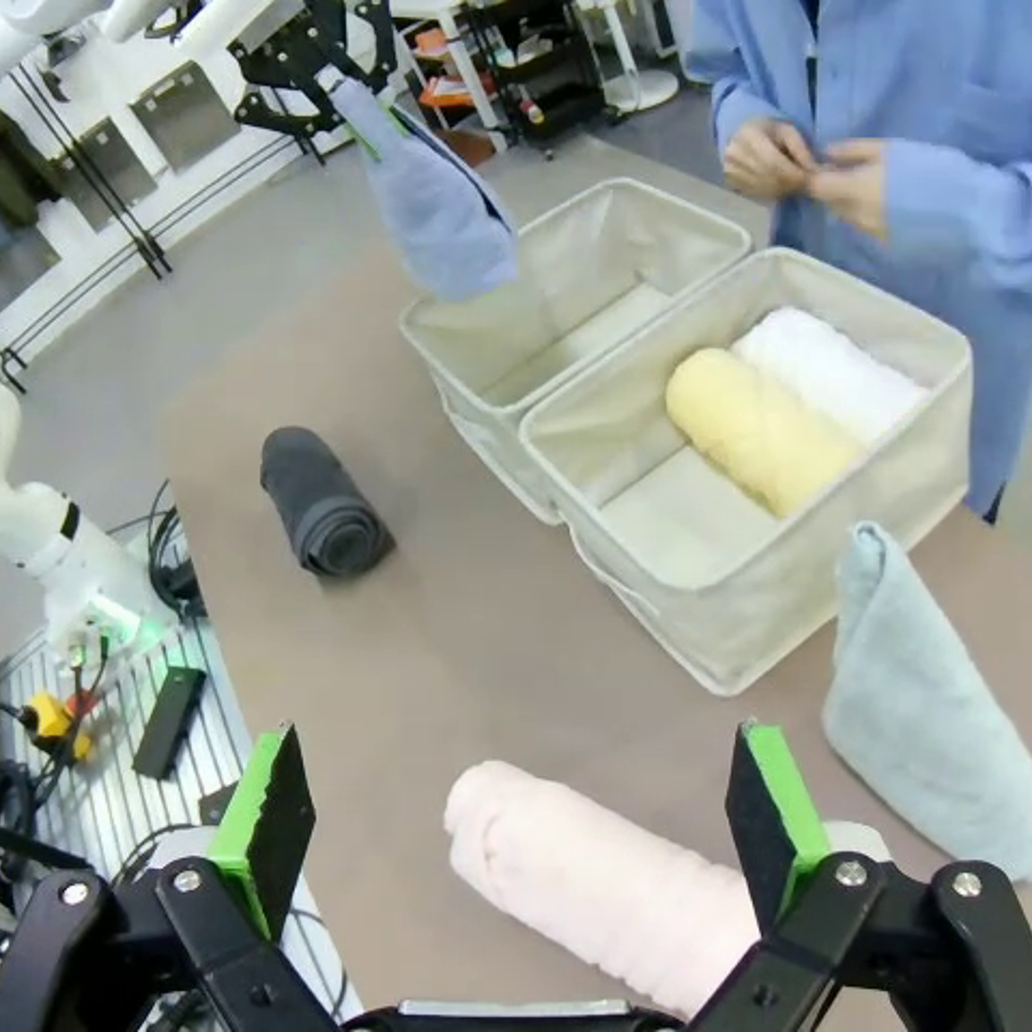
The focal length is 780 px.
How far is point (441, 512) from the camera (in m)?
0.749
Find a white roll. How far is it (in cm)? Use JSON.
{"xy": [798, 349], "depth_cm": 59.4}
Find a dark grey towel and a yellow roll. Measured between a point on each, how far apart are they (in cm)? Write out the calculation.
Dark grey towel: pixel (340, 538), depth ~ 69.5 cm
Yellow roll: pixel (755, 431), depth ~ 57.0 cm
Offset in the image plane ~ 34.8 cm
Depth offset = 69.5 - 57.0 = 12.5 cm
Total distance = sqrt(offset in the image plane**2 + depth offset**2) = sqrt(34.8**2 + 12.5**2) = 37.0 cm
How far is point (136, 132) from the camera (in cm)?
348.3
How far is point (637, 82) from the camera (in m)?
2.926
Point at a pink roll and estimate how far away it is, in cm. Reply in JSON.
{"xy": [622, 897], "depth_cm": 41.7}
